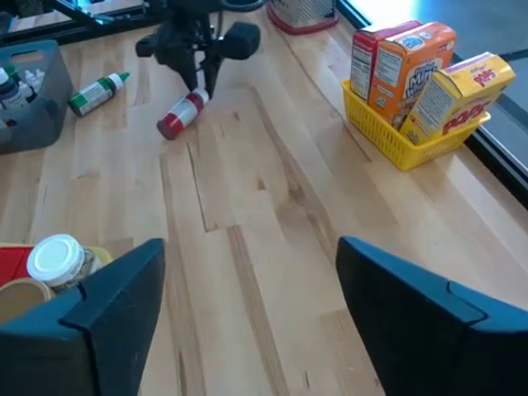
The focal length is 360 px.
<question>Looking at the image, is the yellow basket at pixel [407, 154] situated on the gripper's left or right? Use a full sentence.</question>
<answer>Relative to my fingers, the yellow basket at pixel [407, 154] is on my right.</answer>
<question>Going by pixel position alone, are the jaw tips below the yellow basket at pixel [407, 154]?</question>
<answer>Yes.</answer>
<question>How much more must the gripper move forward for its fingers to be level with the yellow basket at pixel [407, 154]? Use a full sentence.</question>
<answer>The along-axis distance from the fingertips to the yellow basket at pixel [407, 154] works out to 320 mm.</answer>
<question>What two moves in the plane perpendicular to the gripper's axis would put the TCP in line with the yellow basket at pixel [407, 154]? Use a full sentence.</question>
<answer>In the gripper's own frame, pointing the fingers straight at the yellow basket at pixel [407, 154] calls for a shift of 206 mm right and 49 mm down.</answer>
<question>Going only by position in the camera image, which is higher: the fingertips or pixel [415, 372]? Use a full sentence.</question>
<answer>The fingertips are higher in the camera image.</answer>
